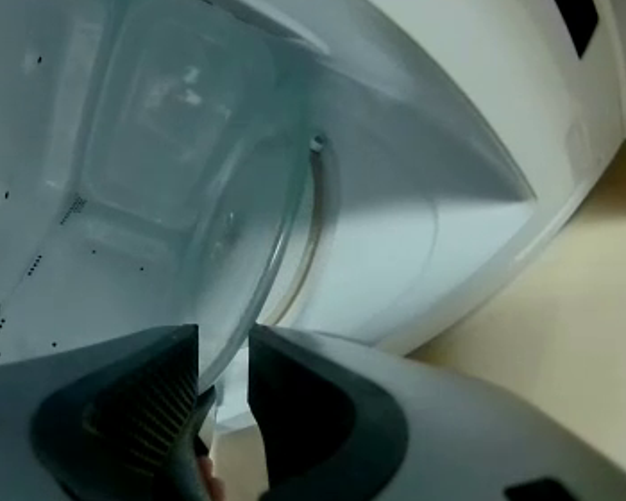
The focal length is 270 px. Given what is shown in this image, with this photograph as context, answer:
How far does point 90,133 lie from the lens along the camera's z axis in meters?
0.213

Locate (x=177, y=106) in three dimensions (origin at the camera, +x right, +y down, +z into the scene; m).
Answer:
(-0.141, -0.157, 0.240)

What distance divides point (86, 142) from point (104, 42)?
0.407ft

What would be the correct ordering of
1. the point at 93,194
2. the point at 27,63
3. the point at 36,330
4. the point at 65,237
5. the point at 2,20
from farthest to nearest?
the point at 93,194, the point at 65,237, the point at 36,330, the point at 27,63, the point at 2,20

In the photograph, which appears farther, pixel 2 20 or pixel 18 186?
pixel 18 186

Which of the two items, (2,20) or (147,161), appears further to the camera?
(147,161)

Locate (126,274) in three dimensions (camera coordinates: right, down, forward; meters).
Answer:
(-0.220, 0.039, 0.278)

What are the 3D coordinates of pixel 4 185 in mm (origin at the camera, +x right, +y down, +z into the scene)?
(-234, -39, 116)

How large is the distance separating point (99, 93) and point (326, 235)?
0.272 metres

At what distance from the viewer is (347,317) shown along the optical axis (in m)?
0.120

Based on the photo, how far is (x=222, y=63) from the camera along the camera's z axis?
22.2 cm

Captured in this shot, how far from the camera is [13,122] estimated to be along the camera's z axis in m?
0.098

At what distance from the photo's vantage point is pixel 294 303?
15.4 centimetres

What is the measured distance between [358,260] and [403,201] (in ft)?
0.103

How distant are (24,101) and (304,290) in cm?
23.6

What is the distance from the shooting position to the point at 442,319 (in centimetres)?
9.9

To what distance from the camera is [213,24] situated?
0.617 ft

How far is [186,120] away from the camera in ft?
0.835

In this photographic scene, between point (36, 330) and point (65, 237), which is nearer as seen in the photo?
point (36, 330)

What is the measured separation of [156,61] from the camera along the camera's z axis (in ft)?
0.649

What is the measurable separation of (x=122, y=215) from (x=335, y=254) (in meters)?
0.310

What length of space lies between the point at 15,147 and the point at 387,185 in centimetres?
25.6

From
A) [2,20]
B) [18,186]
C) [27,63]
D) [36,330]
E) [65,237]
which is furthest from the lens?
[65,237]
